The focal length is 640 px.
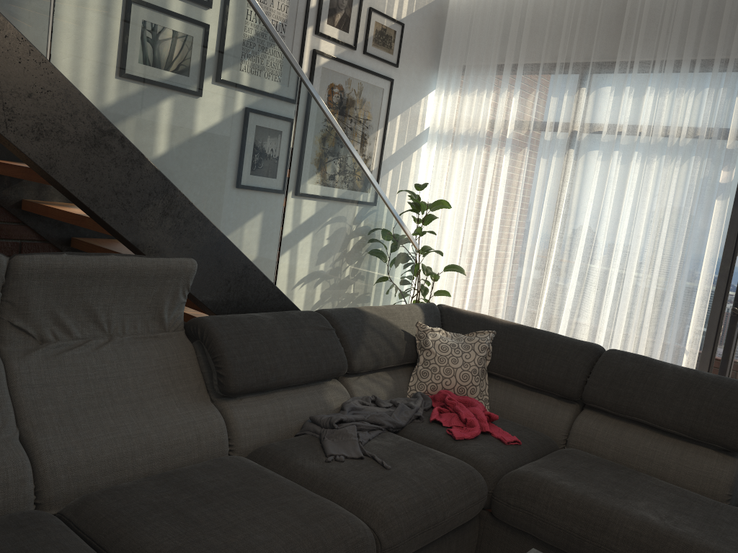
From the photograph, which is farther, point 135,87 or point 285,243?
point 285,243

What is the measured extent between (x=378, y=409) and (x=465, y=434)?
1.27 feet

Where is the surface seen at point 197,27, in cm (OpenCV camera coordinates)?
(-63, -92, 235)

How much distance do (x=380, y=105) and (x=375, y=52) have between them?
0.38 metres

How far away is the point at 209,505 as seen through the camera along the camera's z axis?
1.73 m

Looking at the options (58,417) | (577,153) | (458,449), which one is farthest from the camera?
(577,153)

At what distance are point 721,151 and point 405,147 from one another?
7.54ft

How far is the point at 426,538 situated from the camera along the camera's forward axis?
197 cm

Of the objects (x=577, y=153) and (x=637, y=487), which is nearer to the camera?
(x=637, y=487)

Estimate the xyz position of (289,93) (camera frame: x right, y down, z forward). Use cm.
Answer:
(-34, -78, 273)

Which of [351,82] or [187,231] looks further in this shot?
[351,82]

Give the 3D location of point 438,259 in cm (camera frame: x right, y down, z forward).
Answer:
(57, -14, 526)

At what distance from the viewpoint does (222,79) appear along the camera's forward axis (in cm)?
247

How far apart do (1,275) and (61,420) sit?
0.45 meters

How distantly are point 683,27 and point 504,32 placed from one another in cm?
132

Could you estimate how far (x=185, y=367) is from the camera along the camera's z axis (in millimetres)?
2256

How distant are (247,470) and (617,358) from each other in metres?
1.74

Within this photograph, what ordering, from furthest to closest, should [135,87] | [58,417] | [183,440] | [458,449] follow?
[458,449] → [135,87] → [183,440] → [58,417]

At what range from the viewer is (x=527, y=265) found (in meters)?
4.74

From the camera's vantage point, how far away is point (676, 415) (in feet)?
8.44

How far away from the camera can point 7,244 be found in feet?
10.1

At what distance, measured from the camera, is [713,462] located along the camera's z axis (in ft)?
8.07

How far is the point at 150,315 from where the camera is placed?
2.25m
